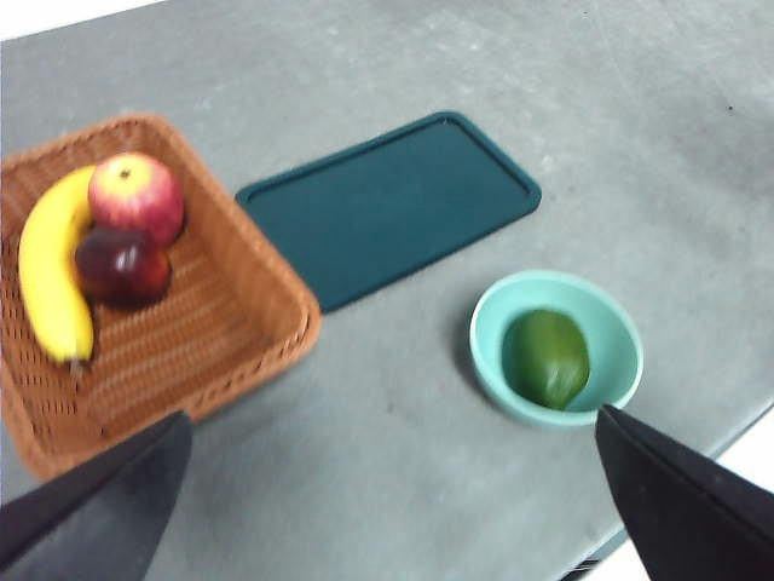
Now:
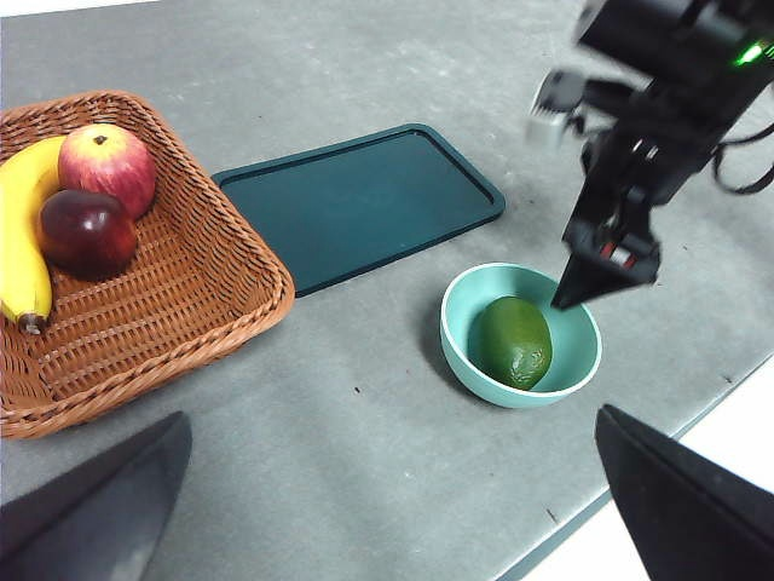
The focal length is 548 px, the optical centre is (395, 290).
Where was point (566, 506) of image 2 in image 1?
[605, 524]
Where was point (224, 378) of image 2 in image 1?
[260, 403]
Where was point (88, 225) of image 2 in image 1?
[120, 264]
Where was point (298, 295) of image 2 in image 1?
[328, 313]
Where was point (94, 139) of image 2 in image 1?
[120, 174]
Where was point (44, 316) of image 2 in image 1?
[86, 357]
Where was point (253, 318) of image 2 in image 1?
[281, 350]
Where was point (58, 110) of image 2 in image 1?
[86, 141]
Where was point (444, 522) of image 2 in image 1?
[479, 545]
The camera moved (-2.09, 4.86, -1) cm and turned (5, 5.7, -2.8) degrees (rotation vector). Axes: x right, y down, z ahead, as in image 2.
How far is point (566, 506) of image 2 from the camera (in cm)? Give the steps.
In image 1: (605, 524)
Lens distortion: small
With the camera's turn undone = (605, 524) rotated by (-5, -5.7, 2.8) degrees = (539, 583)
Disparity in y = 583 - 506 = 77 px
Pixels from centre = 583 - 290 = 293 px
Depth = (focal length * move down - pixels from centre * move ahead) / disparity = (548 * 4.86 - 293 * (-1)) / 77 = (2663.28 - (-293)) / 77 = 2956.28 / 77 = 38.4 cm
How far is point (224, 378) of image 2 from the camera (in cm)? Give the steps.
In image 1: (260, 403)
Lens distortion: small
With the camera's turn undone = (260, 403) rotated by (-5, -5.7, 2.8) degrees = (190, 450)
Disparity in y = 450 - 378 = 72 px
Pixels from centre = 450 - 290 = 160 px
Depth = (focal length * move down - pixels from centre * move ahead) / disparity = (548 * 4.86 - 160 * (-1)) / 72 = (2663.28 - (-160)) / 72 = 2823.28 / 72 = 39.2 cm
